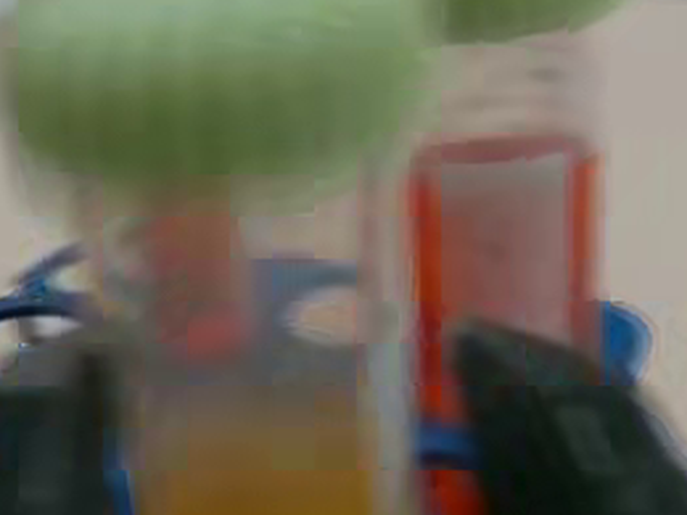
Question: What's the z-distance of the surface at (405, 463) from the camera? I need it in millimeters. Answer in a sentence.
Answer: Looking through the camera, the surface at (405, 463) is about 102 millimeters away.

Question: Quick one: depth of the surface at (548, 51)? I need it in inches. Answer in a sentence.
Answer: The distance from the camera to the surface at (548, 51) is 5.7 inches.

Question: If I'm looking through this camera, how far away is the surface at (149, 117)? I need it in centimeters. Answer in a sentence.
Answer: The depth of the surface at (149, 117) is 7.3 centimeters.

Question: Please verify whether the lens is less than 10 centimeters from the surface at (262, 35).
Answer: Yes

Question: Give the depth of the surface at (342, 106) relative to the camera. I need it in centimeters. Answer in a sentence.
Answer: From the lens, the surface at (342, 106) is about 7.5 centimeters away.

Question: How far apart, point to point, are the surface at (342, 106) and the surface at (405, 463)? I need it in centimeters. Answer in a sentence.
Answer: The real-world distance between the surface at (342, 106) and the surface at (405, 463) is approximately 4.1 centimeters.

